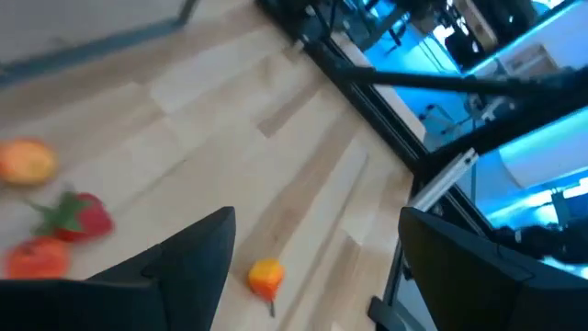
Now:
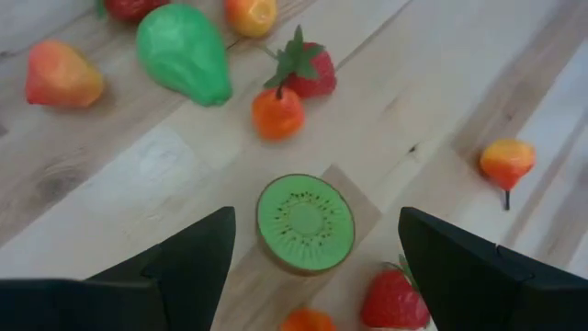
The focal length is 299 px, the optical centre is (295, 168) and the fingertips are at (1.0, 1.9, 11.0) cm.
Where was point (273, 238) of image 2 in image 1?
out of view
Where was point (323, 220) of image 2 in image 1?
out of view
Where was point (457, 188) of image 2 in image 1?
[230, 305]
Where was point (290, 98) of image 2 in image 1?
[46, 251]
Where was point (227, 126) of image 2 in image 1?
out of view
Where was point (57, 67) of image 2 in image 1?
out of view
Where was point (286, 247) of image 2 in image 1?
out of view
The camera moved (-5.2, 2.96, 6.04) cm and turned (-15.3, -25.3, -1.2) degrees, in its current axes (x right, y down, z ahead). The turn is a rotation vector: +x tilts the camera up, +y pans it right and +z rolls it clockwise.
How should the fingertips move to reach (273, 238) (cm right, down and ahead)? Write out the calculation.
Same point in image 1: out of view, so can't triangulate
Depth by eye: about 13.6 cm
Right of the camera = (x - centre x) * depth / focal length = (273 - 295) * 13.6 / 299 = -1.0 cm
Down from the camera = (y - centre y) * depth / focal length = (238 - 168) * 13.6 / 299 = 3.2 cm
Offset = (right, down, depth) - fingertips = (-1.0, 3.2, 13.6) - (1.0, 1.9, 11.0) = (-2.0, 1.3, 2.6) cm
Between the fingers? no
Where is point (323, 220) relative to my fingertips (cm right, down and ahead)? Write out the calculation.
Same point in image 1: out of view, so can't triangulate
Depth by eye: about 14.6 cm
Right of the camera = (x - centre x) * depth / focal length = (323 - 295) * 14.6 / 299 = 1.4 cm
Down from the camera = (y - centre y) * depth / focal length = (220 - 168) * 14.6 / 299 = 2.5 cm
Offset = (right, down, depth) - fingertips = (1.4, 2.5, 14.6) - (1.0, 1.9, 11.0) = (0.4, 0.6, 3.6) cm
Between the fingers? no
